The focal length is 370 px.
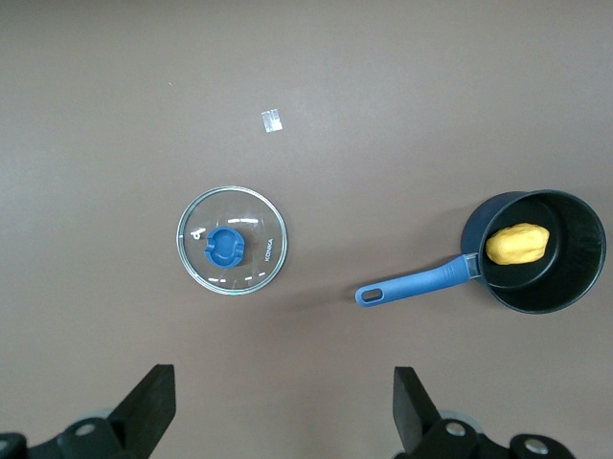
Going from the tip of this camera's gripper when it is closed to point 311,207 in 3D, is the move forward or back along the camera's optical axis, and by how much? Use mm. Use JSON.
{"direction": "forward", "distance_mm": 410}

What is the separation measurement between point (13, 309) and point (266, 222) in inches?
17.62

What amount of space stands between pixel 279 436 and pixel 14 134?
646mm

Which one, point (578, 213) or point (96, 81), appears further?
point (96, 81)

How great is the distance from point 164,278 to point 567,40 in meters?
0.704

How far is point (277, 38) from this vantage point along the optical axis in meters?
0.539

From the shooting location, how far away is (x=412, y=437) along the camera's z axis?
122 millimetres

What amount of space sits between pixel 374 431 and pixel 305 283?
0.286m

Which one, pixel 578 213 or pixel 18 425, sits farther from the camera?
pixel 18 425

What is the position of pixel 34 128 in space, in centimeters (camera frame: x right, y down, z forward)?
(-42.2, -16.2, 56.5)

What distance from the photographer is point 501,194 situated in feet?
1.828

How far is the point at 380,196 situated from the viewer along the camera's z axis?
570 mm

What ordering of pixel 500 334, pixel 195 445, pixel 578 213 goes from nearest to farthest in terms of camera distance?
pixel 578 213 → pixel 500 334 → pixel 195 445

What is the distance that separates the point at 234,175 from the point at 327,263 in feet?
0.651

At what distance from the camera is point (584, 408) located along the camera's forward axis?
61.3 centimetres

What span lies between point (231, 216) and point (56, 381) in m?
0.418

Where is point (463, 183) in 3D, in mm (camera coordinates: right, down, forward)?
(234, -77, 564)

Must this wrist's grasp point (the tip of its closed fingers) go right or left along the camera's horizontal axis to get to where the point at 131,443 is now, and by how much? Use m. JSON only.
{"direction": "left", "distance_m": 0.045}

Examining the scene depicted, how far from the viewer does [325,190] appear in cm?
57.0

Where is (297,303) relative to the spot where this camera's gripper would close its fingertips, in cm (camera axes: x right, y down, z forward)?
(-0.9, 5.0, 43.3)

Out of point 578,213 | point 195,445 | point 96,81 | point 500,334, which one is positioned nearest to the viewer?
point 578,213

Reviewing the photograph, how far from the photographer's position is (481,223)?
52.1 centimetres

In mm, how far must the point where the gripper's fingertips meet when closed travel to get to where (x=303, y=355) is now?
467

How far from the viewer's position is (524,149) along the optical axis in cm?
55.5

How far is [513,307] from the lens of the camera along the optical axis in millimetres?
513

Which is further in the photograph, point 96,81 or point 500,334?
point 500,334

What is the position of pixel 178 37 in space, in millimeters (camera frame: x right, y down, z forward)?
(-193, -289, 542)
